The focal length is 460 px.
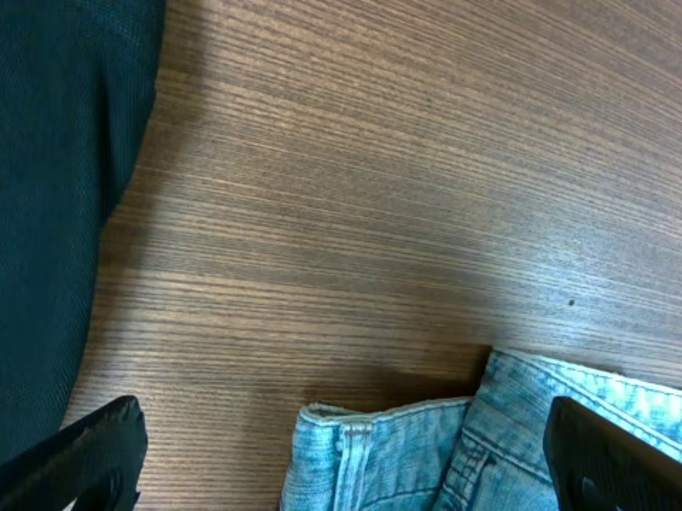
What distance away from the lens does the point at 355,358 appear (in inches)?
7.35

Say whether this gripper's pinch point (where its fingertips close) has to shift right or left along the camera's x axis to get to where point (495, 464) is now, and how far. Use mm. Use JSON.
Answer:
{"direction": "right", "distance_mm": 59}

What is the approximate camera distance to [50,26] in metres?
0.117

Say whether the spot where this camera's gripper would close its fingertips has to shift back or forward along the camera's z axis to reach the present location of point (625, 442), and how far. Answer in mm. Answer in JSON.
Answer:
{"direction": "back", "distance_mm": 24}

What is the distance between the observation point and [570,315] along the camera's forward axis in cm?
22.5

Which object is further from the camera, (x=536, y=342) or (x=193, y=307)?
(x=536, y=342)

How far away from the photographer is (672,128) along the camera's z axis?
0.239 metres

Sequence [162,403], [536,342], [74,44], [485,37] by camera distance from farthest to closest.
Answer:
[536,342], [485,37], [162,403], [74,44]

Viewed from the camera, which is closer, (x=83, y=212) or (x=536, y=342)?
(x=83, y=212)

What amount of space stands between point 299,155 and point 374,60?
4.8cm

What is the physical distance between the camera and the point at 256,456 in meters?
0.176

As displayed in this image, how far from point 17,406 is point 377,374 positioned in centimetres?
12.2

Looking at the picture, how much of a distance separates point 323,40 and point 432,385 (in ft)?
0.483

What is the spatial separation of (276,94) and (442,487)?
0.169 m

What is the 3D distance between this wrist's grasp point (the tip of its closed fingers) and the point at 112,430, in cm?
4.4

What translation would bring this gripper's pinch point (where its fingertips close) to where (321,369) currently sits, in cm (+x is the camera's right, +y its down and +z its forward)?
(-0.8, 1.1, 8.7)

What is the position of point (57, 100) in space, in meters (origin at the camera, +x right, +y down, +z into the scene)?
(-0.072, -0.040, 0.118)

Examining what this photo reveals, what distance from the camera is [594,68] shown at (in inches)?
8.52

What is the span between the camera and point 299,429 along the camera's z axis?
15.9 cm

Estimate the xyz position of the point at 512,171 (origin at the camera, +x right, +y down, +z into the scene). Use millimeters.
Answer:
(77, -38, 205)

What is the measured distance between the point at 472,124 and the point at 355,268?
0.080 metres

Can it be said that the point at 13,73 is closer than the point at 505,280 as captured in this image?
Yes

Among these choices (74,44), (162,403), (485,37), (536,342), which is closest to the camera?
(74,44)

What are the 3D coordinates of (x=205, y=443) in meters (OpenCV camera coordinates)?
(-0.050, 0.069, 0.169)

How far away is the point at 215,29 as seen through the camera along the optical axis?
0.157m

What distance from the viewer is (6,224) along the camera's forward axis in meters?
0.121
